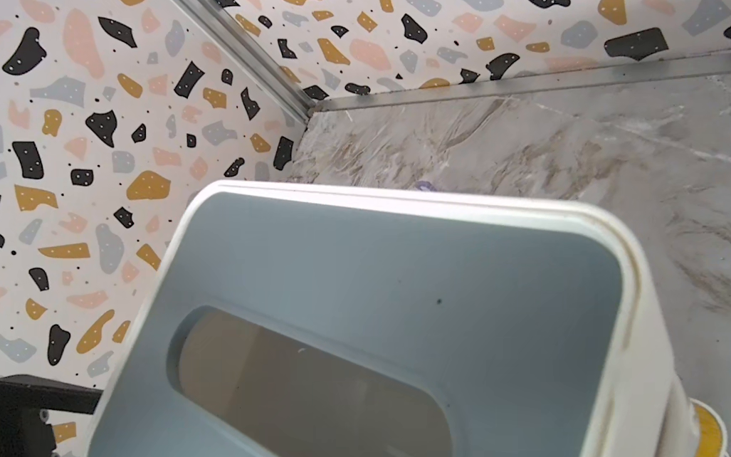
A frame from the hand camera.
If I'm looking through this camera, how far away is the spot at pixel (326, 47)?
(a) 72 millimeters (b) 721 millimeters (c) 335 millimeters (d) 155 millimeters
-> b
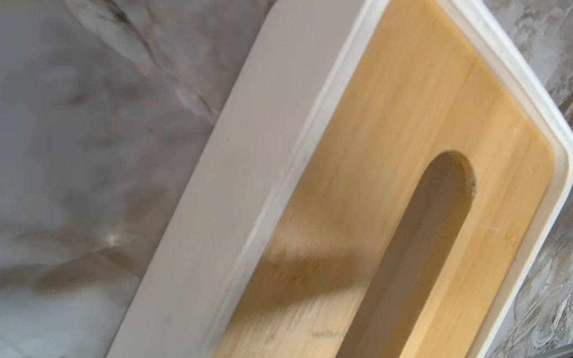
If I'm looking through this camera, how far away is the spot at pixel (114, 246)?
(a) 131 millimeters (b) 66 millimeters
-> a
